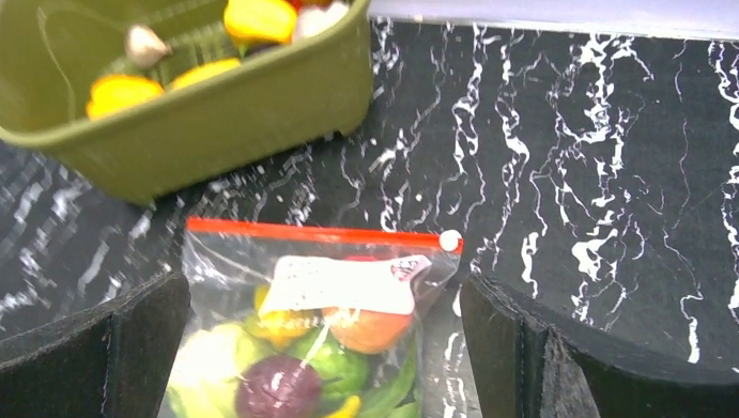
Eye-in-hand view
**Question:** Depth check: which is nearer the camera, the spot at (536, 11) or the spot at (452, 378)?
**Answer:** the spot at (452, 378)

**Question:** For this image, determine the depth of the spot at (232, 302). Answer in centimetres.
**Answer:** 41.0 centimetres

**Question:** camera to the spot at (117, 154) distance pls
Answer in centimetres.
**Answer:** 43.4 centimetres

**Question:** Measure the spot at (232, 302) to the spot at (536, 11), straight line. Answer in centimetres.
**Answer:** 49.8 centimetres

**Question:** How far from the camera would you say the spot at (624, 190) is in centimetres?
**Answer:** 47.5 centimetres

